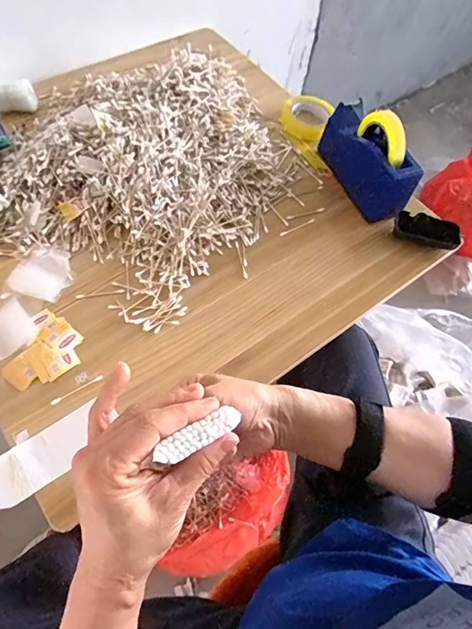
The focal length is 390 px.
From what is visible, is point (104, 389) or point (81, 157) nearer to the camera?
point (104, 389)

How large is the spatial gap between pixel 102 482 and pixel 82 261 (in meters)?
0.51

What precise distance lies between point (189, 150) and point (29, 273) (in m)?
0.36

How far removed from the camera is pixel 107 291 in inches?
24.54

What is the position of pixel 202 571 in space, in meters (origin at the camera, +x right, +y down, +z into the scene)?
(-0.079, 0.600, 0.858)

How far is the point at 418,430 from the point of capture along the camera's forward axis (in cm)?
33.8

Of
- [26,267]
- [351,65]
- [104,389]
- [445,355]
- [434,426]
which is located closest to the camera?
[104,389]

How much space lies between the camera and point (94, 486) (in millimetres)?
204

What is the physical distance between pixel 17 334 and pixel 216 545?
0.60 m

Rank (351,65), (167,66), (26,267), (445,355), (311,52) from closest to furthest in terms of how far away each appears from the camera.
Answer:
(26,267) < (167,66) < (445,355) < (311,52) < (351,65)

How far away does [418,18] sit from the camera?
4.814ft

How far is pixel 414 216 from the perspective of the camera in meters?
0.73

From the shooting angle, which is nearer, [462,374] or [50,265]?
[50,265]

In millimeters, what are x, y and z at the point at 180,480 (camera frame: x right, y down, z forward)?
(-34, 102, 229)

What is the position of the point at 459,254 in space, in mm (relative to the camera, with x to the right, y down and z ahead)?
(787, -207, 1401)

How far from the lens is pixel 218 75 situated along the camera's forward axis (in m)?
0.82

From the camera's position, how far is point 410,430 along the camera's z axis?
1.109 ft

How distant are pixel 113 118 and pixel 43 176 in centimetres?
16.4

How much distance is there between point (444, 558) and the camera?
822 millimetres

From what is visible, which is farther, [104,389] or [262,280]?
[262,280]

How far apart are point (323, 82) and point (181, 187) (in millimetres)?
965

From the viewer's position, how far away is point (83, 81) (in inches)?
33.87

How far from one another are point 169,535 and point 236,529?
0.68 metres
